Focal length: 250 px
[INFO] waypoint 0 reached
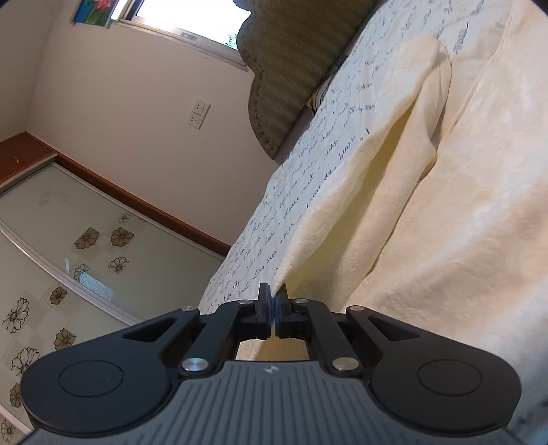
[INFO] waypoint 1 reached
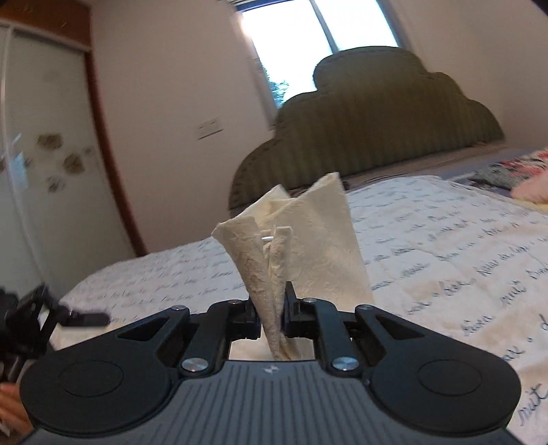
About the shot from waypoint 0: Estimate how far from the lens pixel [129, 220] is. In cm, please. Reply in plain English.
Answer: Depth: 160 cm.
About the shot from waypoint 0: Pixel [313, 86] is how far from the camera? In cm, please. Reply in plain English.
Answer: Looks like 124 cm.
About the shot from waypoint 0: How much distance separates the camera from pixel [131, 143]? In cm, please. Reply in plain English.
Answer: Close to 151 cm.
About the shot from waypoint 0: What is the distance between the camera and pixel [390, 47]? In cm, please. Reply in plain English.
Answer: Close to 30 cm.
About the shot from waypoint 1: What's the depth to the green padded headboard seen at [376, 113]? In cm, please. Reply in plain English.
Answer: The camera is 142 cm from the green padded headboard seen at [376, 113].
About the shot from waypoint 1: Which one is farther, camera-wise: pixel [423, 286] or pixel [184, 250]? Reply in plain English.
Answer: Pixel [184, 250] is further away.
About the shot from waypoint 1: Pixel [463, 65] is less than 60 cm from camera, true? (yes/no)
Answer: No
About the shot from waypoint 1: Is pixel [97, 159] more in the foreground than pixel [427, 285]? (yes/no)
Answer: No
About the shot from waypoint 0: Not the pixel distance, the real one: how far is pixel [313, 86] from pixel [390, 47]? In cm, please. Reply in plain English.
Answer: Straight line: 106 cm.
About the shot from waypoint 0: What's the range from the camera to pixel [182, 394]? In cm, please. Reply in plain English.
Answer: Roughly 5 cm.
